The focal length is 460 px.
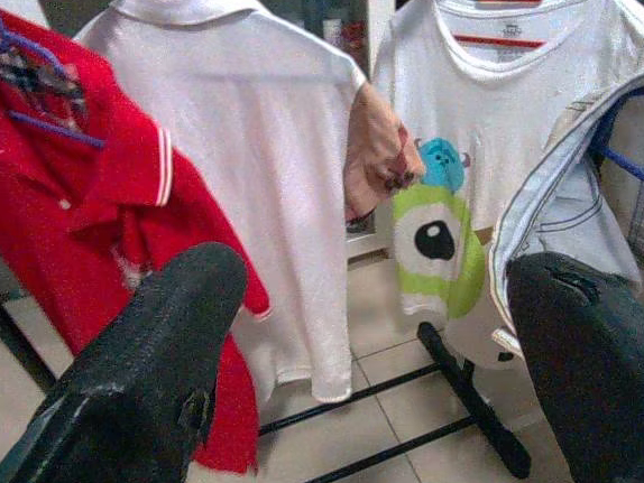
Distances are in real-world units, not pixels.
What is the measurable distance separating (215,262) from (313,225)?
1.335 feet

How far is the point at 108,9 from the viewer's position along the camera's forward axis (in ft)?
1.46

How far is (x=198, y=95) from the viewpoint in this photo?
0.46m

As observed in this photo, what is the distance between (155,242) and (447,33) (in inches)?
17.30

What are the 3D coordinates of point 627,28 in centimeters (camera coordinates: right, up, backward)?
(32.7, 22.8, -47.0)

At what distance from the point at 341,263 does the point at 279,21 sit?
261 mm

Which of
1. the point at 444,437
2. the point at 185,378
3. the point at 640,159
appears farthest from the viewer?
the point at 444,437

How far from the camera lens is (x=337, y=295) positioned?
55.2 centimetres

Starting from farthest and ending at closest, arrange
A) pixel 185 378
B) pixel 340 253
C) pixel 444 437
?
pixel 444 437, pixel 340 253, pixel 185 378

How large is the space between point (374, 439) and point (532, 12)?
76.4cm

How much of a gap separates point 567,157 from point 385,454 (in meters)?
0.72

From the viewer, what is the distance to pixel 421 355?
40.14 inches

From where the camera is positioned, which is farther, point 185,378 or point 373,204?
point 373,204

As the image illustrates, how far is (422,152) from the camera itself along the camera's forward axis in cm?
67.3

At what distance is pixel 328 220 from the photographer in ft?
1.60

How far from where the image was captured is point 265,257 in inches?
21.80

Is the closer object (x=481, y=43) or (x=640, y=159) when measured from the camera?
(x=640, y=159)

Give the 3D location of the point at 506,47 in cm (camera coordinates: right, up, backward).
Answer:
(23.1, 24.3, -55.8)

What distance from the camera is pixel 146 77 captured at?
0.47 m

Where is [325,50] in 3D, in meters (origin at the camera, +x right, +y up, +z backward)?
(0.003, 0.162, -0.384)

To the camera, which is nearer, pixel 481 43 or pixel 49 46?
pixel 49 46

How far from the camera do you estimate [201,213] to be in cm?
44.0

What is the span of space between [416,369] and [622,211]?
67.7 cm
